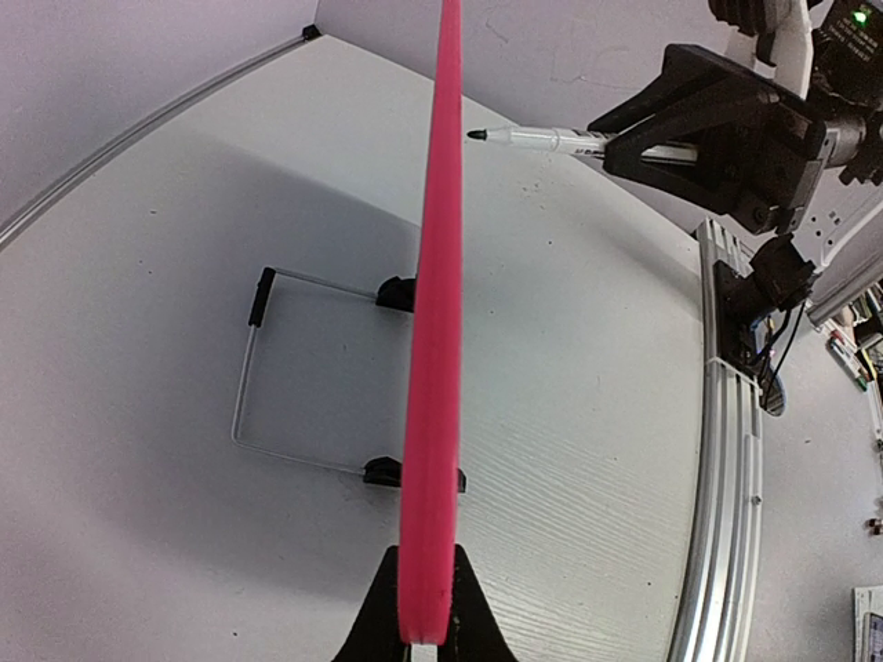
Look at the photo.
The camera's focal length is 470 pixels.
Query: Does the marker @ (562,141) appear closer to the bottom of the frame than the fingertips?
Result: no
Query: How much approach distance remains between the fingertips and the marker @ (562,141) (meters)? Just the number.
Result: 0.121
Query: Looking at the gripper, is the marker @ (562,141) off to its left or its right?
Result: right
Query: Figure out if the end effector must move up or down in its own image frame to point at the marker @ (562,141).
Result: up
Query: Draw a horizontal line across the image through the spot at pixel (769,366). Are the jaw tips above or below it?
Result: below
